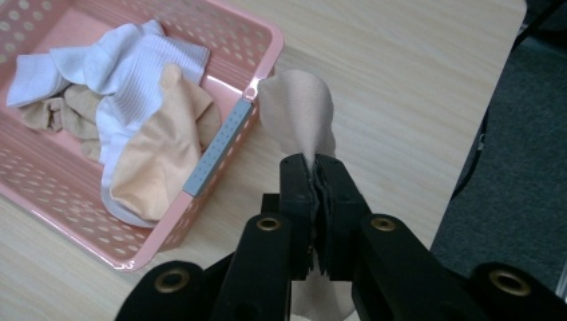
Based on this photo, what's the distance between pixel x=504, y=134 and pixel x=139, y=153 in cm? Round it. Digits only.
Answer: 109
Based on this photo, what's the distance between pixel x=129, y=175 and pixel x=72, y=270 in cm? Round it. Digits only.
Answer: 11
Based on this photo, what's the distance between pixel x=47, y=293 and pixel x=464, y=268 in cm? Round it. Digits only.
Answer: 98
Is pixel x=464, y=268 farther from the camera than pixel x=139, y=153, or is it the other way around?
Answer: pixel x=464, y=268
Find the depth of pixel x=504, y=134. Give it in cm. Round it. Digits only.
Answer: 94
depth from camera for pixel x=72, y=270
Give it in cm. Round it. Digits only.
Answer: 27
